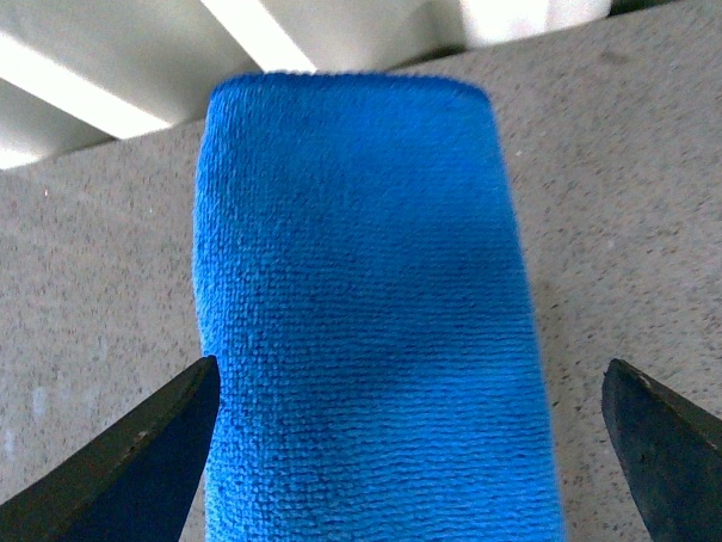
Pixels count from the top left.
the spot at pixel x=584, y=503/the towel at pixel x=364, y=342 farther from lens	the spot at pixel x=584, y=503
farther item, the spot at pixel x=425, y=536 vs the spot at pixel x=277, y=54	the spot at pixel x=277, y=54
camera depth of the spot at pixel x=417, y=198	0.150 metres
